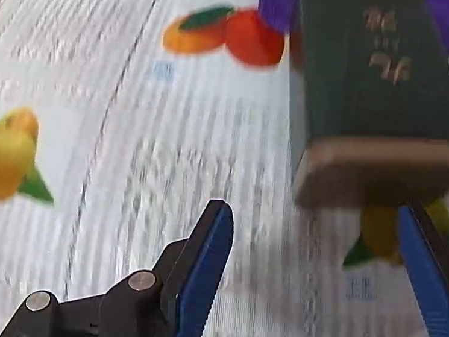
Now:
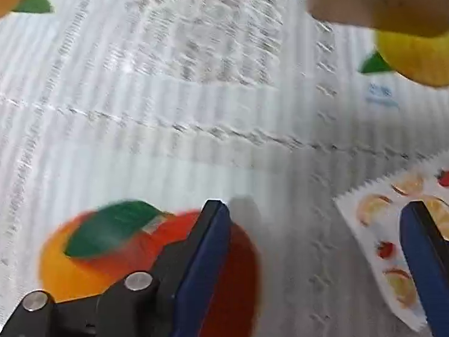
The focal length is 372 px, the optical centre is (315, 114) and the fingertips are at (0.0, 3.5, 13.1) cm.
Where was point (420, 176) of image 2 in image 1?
out of view
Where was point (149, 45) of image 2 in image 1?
[149, 251]
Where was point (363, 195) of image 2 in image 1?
out of view
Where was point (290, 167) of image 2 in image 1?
out of view
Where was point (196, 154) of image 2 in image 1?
out of view
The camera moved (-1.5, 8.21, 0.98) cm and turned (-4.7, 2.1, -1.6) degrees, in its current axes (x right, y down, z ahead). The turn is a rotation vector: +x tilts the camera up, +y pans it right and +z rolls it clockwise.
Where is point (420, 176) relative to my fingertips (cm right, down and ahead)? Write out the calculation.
In image 1: out of view, so can't triangulate
Depth ≈ 15.5 cm
Right of the camera ≈ 4.6 cm
Down from the camera ≈ 2.7 cm
Offset = (right, down, depth) - fingertips = (4.6, 2.7, 15.5) - (0.0, 3.5, 13.1) = (4.6, -0.8, 2.4) cm
Between the fingers? no
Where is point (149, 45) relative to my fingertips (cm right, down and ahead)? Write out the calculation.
In image 1: (149, 251)
Lens distortion: too large to triangulate
Depth ≈ 15.2 cm
Right of the camera ≈ -7.4 cm
Down from the camera ≈ -3.1 cm
Offset = (right, down, depth) - fingertips = (-7.4, -3.1, 15.2) - (0.0, 3.5, 13.1) = (-7.4, -6.6, 2.1) cm
Between the fingers? no
